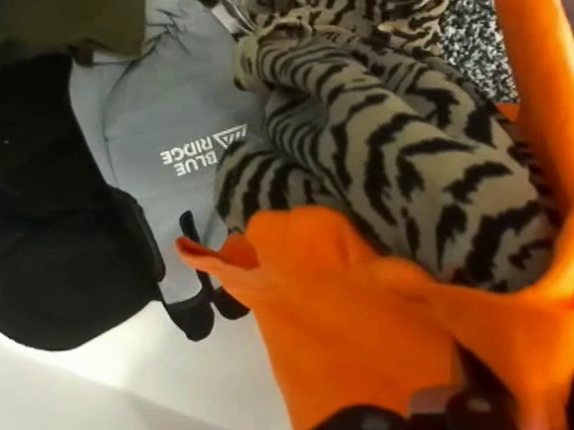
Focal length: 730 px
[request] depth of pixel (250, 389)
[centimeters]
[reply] 52.9 centimeters
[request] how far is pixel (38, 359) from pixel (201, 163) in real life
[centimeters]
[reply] 18.9 centimeters
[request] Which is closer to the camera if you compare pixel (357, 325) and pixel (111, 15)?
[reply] pixel (357, 325)
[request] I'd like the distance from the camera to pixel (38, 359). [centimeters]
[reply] 49.8 centimeters
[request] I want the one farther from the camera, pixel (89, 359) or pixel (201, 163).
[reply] pixel (89, 359)
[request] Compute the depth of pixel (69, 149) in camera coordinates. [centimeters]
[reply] 42.6 centimeters
